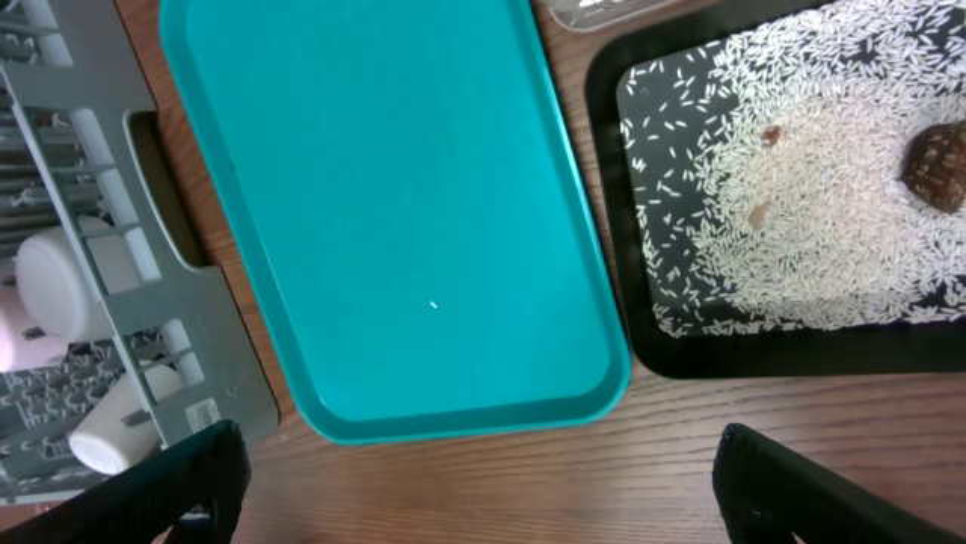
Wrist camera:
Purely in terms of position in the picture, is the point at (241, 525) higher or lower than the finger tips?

In the picture, the point at (241, 525) appears lower than the finger tips.

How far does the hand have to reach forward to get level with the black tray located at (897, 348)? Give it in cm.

The black tray located at (897, 348) is 14 centimeters ahead.

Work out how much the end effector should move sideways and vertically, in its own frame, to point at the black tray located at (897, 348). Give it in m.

To line the gripper up with the black tray located at (897, 348) in its own frame, it should move 0.22 meters right and 0.07 meters down.

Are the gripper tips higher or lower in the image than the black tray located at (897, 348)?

The gripper tips are lower in the image.

